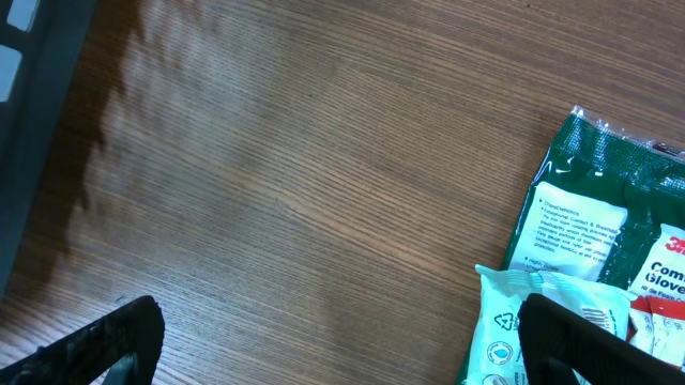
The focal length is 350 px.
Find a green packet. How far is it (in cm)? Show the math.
Pixel: (597, 233)
Endpoints: (593, 280), (622, 127)
Apparent span = sqrt((622 - 593)^2 + (280 - 127)^2) = 156 px
Physical span ≈ 9.4 cm
Distance from the camera = focal length * physical span / apparent span = 350 * 9.4 / 156 = 21.1 cm
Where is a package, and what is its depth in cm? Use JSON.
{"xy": [597, 301], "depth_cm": 18.7}
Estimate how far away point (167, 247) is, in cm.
22.0
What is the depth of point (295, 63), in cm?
21.6
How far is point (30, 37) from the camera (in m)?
0.193
